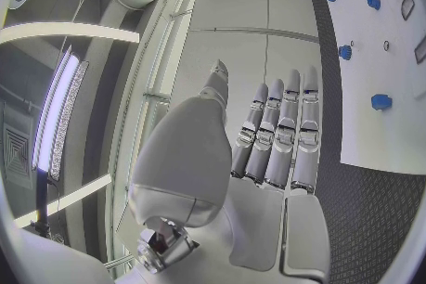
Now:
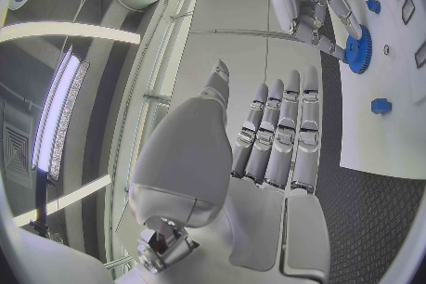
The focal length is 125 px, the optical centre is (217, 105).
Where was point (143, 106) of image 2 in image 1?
[143, 104]
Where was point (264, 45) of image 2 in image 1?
[263, 43]
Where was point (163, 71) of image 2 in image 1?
[163, 70]
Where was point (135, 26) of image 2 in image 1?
[134, 25]
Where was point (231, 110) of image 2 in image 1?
[230, 110]
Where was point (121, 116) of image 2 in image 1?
[120, 115]
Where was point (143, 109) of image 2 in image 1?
[143, 108]
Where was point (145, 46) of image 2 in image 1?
[144, 45]
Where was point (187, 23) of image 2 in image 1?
[187, 22]
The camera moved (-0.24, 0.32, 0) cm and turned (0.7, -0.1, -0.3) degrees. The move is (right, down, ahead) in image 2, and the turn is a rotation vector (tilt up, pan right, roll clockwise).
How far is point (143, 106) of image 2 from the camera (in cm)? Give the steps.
Same point in image 1: (143, 104)
Lens distortion: too large to triangulate
Depth by eye ≈ 184.7 cm
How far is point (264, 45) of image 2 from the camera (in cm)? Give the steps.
Same point in image 1: (263, 43)
Lens distortion: too large to triangulate
Depth by eye ≈ 98.7 cm
